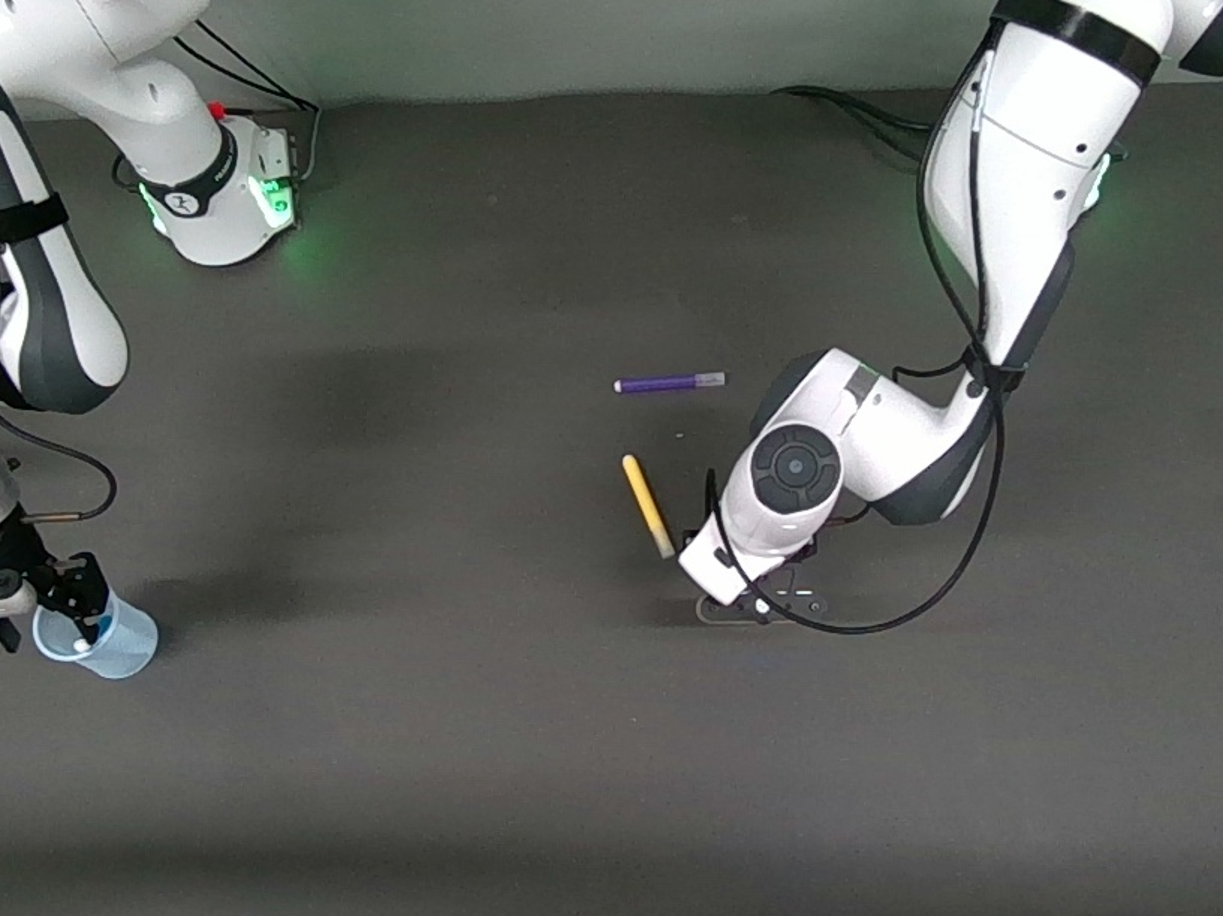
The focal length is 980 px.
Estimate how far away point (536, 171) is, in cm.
128.7
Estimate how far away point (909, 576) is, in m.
1.083
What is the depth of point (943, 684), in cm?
104.0
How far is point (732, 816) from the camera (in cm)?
100.4
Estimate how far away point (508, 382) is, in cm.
119.4
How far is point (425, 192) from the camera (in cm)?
129.2
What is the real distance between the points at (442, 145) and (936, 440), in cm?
85.5
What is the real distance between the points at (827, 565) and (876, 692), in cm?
14.9
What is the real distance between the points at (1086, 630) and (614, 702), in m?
0.514
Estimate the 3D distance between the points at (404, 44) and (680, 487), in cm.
69.4
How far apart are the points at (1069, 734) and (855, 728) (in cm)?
21.9
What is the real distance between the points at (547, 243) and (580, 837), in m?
0.728
